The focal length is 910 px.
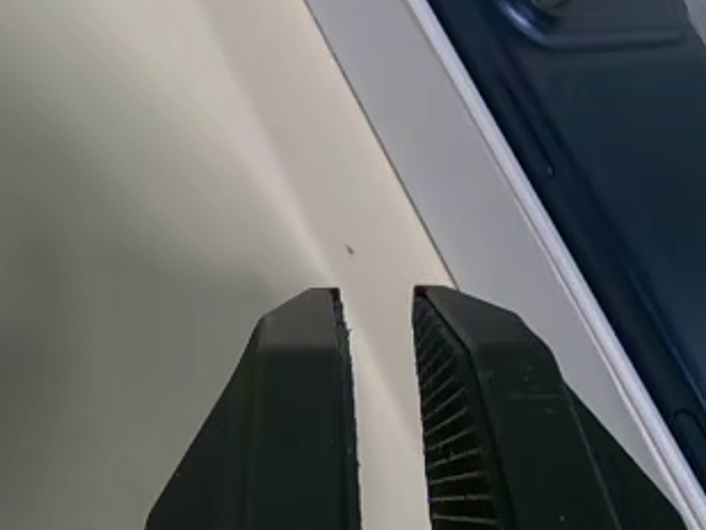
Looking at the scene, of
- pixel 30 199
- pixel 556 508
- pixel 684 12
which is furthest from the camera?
pixel 684 12

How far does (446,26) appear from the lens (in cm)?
14.8

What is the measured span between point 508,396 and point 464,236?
7.9 centimetres

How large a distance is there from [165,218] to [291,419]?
0.064 metres

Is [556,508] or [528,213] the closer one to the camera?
[556,508]

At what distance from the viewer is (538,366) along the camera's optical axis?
0.078 meters

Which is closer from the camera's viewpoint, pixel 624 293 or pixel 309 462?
pixel 309 462

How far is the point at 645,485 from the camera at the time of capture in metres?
0.070

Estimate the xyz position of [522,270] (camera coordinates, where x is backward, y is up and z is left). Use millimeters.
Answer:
(-143, -1, -26)

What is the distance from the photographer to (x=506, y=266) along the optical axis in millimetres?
146

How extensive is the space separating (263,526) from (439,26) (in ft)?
0.342

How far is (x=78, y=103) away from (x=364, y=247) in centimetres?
5.2

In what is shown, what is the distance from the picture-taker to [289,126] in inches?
5.97

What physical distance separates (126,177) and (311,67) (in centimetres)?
4.8

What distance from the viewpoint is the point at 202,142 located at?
0.455ft

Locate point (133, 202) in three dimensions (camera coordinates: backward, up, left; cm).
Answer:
(-12.5, 0.9, 3.1)

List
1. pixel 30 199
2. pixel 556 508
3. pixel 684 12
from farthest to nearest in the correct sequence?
pixel 684 12, pixel 30 199, pixel 556 508

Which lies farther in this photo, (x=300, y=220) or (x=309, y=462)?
(x=300, y=220)

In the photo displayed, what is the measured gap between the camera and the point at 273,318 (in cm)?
8.6

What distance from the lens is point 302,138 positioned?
0.500ft

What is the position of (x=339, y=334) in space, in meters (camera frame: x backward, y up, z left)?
(-0.083, -0.006, 0.001)

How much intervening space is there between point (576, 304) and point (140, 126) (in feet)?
0.231

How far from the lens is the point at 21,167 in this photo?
11.7 cm
